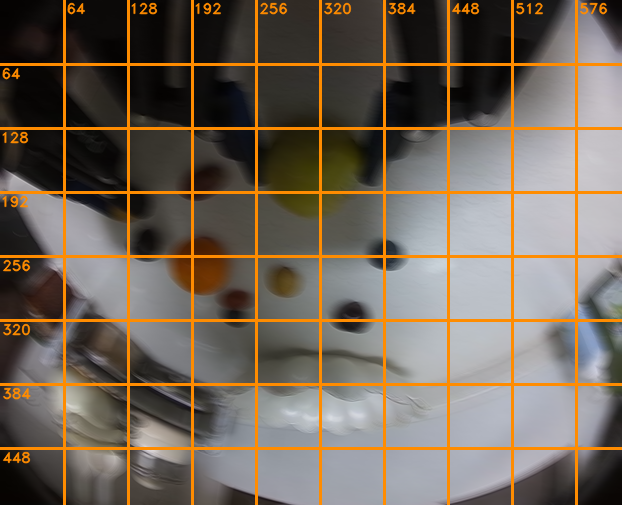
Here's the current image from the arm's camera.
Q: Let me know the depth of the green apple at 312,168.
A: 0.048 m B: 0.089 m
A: B
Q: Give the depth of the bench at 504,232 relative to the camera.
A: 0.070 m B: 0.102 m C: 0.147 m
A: C
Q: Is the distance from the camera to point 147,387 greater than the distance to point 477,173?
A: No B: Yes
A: B
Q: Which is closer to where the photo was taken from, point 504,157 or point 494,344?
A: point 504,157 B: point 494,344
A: A
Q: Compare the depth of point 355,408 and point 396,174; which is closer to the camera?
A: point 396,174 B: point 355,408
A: A
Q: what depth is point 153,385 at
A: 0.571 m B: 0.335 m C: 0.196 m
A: B
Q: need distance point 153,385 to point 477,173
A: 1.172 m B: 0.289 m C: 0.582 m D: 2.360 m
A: C
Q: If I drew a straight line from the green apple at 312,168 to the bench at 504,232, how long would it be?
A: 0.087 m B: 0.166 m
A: B
